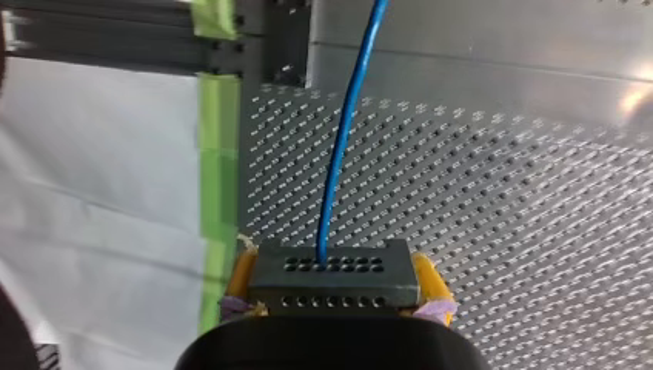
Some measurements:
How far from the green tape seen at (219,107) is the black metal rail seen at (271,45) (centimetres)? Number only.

9.9

